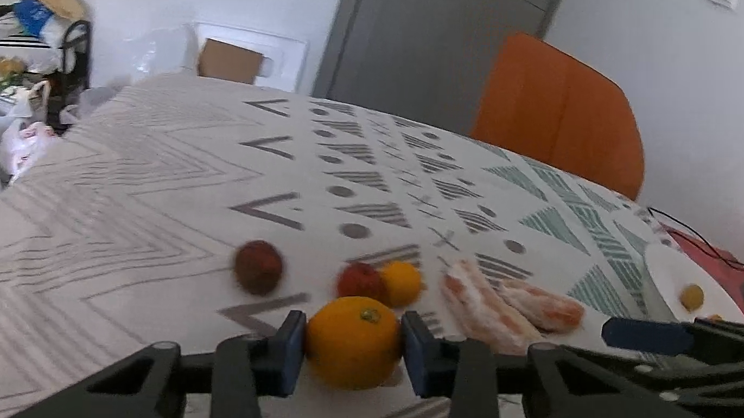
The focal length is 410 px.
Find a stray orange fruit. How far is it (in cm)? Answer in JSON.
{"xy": [352, 338], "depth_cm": 12.6}
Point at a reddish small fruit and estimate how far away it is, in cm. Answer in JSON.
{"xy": [358, 280], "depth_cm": 19.4}
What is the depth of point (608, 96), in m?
0.730
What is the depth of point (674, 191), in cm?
85.7
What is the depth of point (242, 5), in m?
1.327
